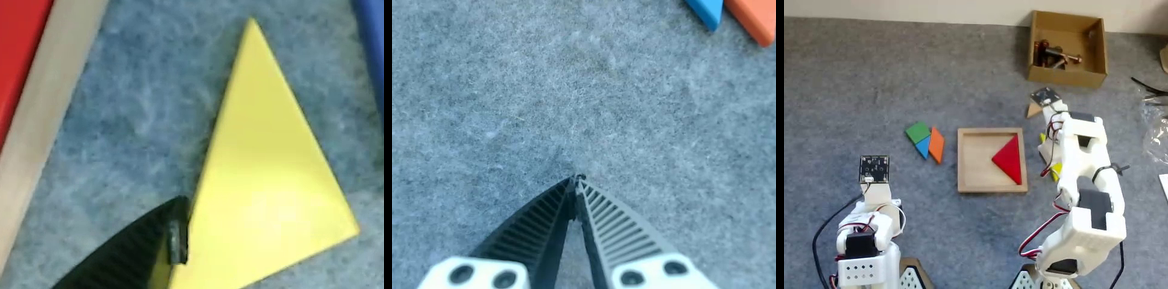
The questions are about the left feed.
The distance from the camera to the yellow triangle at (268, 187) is 116 mm.
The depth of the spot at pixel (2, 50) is 102 mm.
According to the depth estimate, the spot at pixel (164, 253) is 105 mm from the camera.
